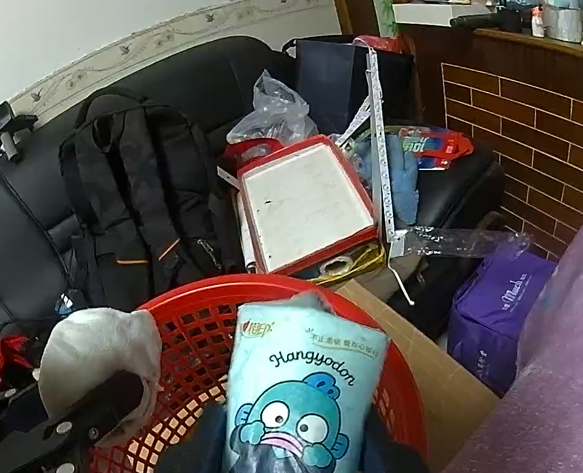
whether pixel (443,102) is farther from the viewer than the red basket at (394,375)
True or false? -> True
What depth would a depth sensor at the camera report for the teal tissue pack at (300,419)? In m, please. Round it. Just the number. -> 0.09
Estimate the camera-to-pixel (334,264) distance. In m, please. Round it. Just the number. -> 0.65
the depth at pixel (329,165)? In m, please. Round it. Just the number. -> 0.76
